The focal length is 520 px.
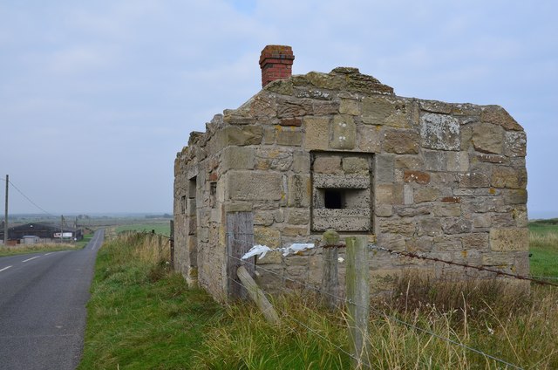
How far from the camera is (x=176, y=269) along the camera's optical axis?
11.7 meters

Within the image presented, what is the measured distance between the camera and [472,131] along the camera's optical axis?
762 cm

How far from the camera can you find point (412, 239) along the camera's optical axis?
7270 mm

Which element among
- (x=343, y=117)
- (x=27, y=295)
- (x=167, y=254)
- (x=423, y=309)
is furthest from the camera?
(x=167, y=254)

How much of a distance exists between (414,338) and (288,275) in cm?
276

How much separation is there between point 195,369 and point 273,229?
8.36 feet

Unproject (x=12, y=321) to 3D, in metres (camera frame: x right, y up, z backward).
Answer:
(-4.21, -2.16, -8.20)

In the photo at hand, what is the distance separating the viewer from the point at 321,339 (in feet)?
14.2

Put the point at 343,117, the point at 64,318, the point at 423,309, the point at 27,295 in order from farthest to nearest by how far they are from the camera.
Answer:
the point at 27,295 → the point at 64,318 → the point at 343,117 → the point at 423,309

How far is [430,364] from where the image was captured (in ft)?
10.8

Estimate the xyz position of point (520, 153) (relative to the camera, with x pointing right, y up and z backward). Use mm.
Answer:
(3668, 483, -7855)

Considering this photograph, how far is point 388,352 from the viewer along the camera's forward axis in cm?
356

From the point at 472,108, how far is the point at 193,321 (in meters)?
5.01

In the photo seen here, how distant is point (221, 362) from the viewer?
14.4ft

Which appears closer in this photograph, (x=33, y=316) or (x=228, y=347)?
(x=228, y=347)

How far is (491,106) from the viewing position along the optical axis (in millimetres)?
7785

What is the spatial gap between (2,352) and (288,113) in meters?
4.62

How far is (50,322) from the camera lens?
8.11m

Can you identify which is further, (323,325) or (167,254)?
(167,254)

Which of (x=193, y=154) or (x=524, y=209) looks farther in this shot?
(x=193, y=154)

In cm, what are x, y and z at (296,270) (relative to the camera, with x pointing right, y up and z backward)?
(23, -111, -676)

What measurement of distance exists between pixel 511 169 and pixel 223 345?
5.38 m

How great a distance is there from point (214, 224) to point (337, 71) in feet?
9.25
